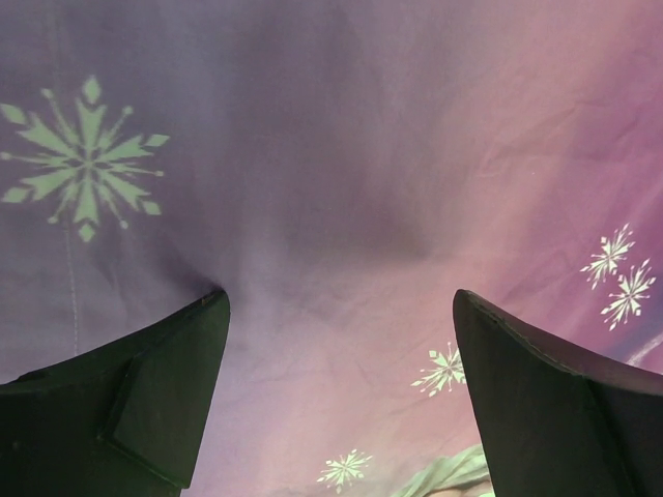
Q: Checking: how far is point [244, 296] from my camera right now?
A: I'd say 15.2 cm.
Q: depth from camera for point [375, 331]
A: Approximately 18.3 cm.
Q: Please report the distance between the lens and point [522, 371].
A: 9.2 cm.
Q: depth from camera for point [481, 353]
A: Its depth is about 11.9 cm.
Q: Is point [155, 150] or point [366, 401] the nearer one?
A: Closer: point [155, 150]
